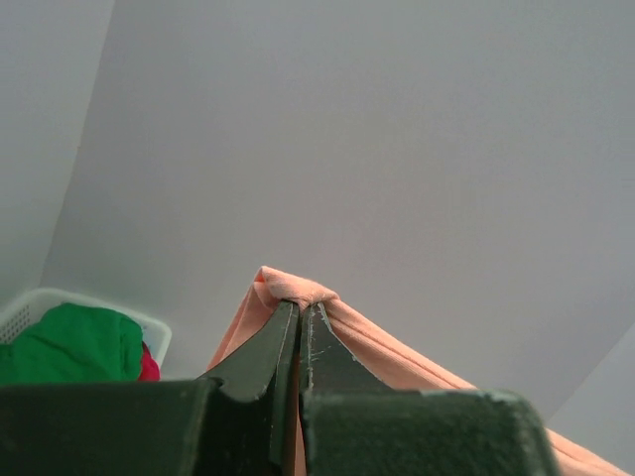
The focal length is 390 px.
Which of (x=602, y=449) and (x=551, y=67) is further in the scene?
(x=602, y=449)

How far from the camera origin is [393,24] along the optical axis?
0.591m

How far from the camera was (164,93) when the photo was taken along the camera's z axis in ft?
2.010

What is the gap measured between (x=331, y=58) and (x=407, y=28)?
0.124m

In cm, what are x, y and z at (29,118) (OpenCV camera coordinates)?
(-37.9, -15.8, 49.2)

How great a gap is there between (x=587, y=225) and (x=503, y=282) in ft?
0.637

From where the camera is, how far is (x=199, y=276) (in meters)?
0.741

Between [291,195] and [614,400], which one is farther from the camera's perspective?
[614,400]

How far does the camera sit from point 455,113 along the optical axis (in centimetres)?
65.1

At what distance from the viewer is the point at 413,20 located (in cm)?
59.0

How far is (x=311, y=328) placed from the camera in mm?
107

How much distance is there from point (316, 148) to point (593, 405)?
873 millimetres

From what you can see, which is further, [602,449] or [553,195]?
[602,449]

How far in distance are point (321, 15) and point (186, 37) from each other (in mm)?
209

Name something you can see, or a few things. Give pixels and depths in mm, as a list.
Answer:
- red-magenta t-shirt [147, 365]: 642 mm

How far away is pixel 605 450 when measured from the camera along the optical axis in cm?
83.6

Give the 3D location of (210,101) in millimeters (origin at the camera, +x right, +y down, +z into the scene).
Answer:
(-183, -226, 622)

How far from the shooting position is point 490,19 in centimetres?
59.5
